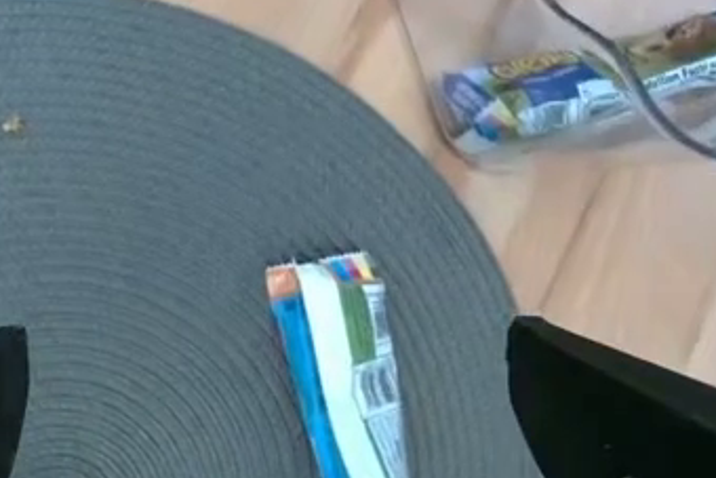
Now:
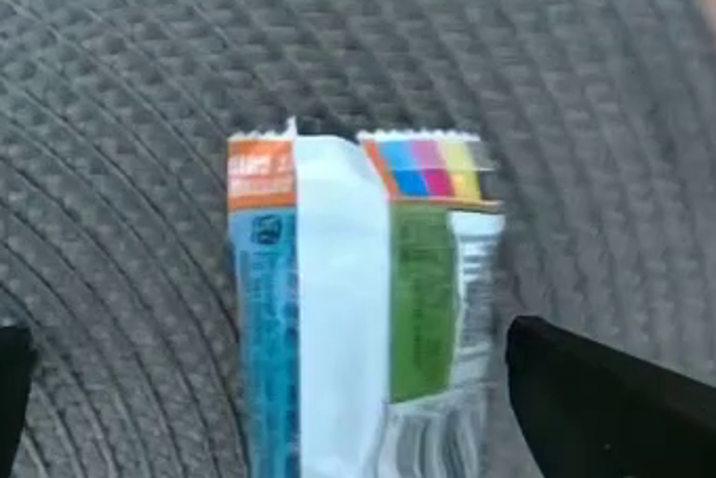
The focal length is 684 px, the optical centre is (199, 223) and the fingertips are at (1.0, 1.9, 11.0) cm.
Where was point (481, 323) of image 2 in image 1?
[385, 328]
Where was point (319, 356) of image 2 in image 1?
[323, 352]
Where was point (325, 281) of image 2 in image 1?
[319, 321]
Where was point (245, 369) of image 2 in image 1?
[289, 366]
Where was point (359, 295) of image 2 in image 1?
[333, 325]
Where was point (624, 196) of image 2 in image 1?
[437, 267]
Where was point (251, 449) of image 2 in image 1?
[299, 400]
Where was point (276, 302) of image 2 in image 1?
[300, 334]
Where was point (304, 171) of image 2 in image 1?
[302, 278]
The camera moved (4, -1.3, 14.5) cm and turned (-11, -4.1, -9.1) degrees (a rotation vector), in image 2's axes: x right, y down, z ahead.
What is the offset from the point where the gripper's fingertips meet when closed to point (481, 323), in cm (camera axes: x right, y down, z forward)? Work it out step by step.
Match in image 1: (385, 328)
Lens distortion: small
Corrected for the turn = (385, 328) rotated by (11, 4.1, 9.1) degrees = (427, 229)
Parallax in y = 229 − 323 = -94 px
Pixels from centre = 229 − 223 = 6 px
Depth = (focal length × move down − pixels from centre × move ahead) ÷ parallax = (684 × (-1.3) − 6 × 14.5) ÷ (-94) = (-889.2 − 87) ÷ (-94) = -976.2 ÷ (-94) = 10.4 cm
Right of the camera = (x − centre x) × depth ÷ focal length = (481 − 199) × 10.4 ÷ 684 = 4.3 cm
Down from the camera = (y − centre y) × depth ÷ focal length = (323 − 223) × 10.4 ÷ 684 = 1.5 cm
Offset = (right, down, depth) − fingertips = (4.3, 1.5, 10.4) − (1.0, 1.9, 11.0) = (3.3, -0.4, -0.6) cm
Is that point where the fingertips would close? maybe
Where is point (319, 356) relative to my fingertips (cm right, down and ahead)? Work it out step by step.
Match in image 1: (323, 352)
Lens distortion: small
Corrected for the turn = (323, 352) rotated by (11, 4.1, 9.1) degrees = (360, 242)
Parallax in y = 242 − 356 = -114 px
Pixels from centre = 242 − 223 = 19 px
Depth = (focal length × move down − pixels from centre × move ahead) ÷ parallax = (684 × (-1.3) − 19 × 14.5) ÷ (-114) = (-889.2 − 275.5) ÷ (-114) = -1164.7 ÷ (-114) = 10.2 cm
Right of the camera = (x − centre x) × depth ÷ focal length = (319 − 199) × 10.2 ÷ 684 = 1.8 cm
Down from the camera = (y − centre y) × depth ÷ focal length = (356 − 223) × 10.2 ÷ 684 = 2.0 cm
Offset = (right, down, depth) − fingertips = (1.8, 2.0, 10.2) − (1.0, 1.9, 11.0) = (0.8, 0.1, -0.8) cm
Is that point where the fingertips would close? yes
